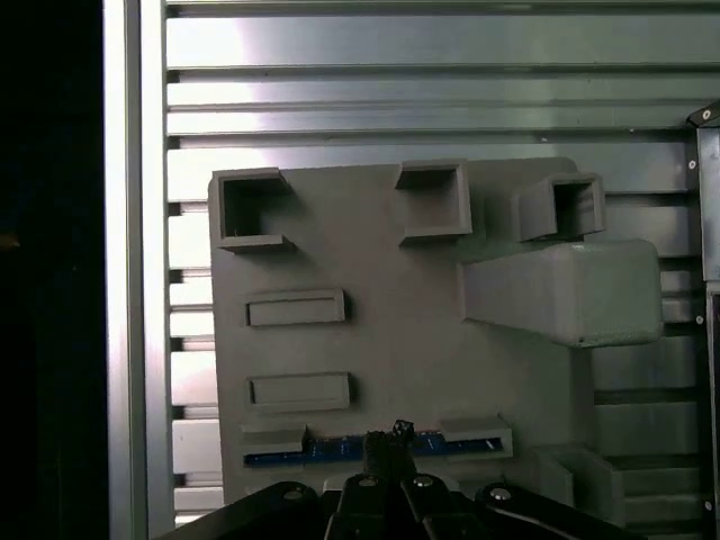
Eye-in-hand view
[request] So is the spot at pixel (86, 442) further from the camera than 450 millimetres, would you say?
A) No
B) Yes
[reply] B
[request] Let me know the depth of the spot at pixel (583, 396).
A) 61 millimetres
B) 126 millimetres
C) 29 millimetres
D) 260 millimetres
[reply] D
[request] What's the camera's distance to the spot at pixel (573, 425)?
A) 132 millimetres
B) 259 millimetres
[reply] B
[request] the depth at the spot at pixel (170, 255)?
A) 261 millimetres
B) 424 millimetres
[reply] A
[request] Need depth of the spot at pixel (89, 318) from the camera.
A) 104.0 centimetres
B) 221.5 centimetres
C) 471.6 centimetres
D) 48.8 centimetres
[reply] A
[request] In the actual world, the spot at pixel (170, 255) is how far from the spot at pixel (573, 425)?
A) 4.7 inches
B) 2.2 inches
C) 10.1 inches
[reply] C
